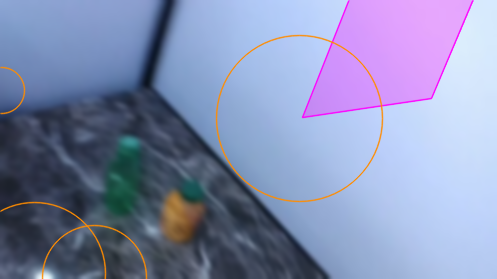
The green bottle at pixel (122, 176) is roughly 56 mm across.
